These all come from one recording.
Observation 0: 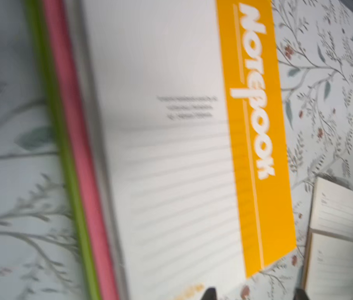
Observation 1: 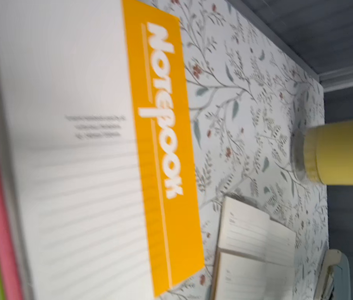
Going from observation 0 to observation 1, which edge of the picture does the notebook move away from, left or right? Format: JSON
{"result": "right"}

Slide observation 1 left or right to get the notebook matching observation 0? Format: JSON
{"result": "right"}

